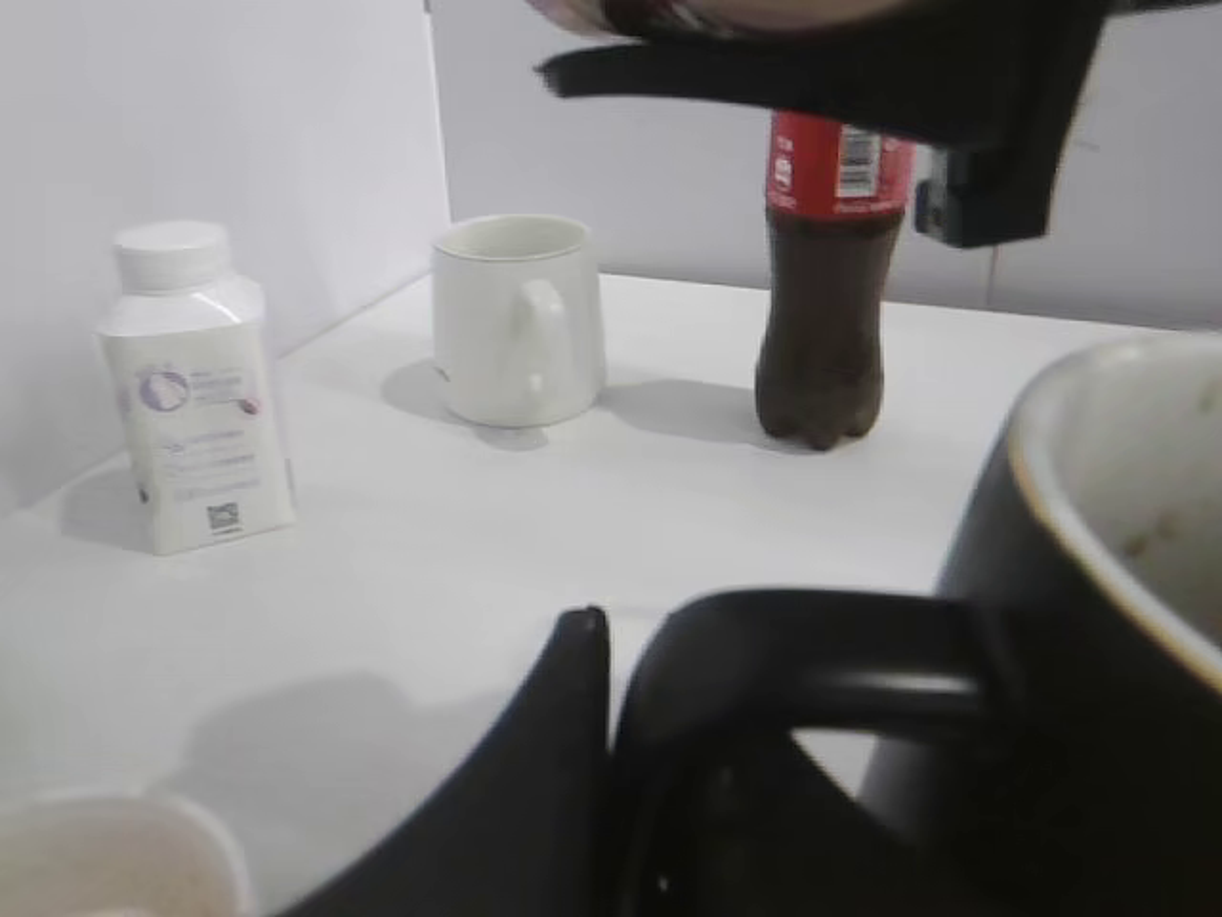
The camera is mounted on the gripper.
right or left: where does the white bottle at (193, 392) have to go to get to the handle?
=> Right.
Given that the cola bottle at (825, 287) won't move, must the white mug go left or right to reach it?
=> Right.
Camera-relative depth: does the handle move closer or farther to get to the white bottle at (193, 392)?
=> Farther.
